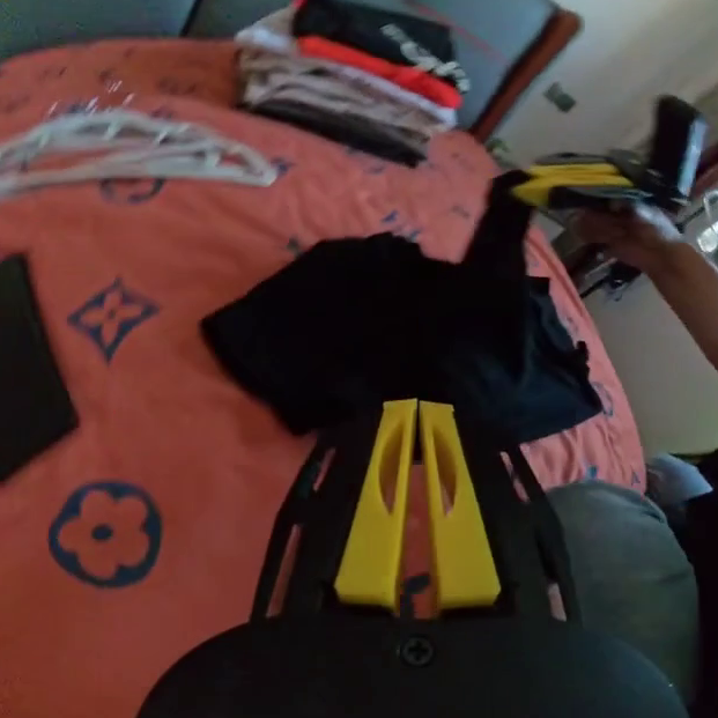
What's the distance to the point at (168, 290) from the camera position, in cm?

~24.6 cm

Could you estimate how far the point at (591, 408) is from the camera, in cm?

~40.8 cm

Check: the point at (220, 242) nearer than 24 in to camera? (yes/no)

yes

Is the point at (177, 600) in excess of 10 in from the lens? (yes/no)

no

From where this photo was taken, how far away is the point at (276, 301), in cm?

~26.6 cm

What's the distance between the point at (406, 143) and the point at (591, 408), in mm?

~581 mm

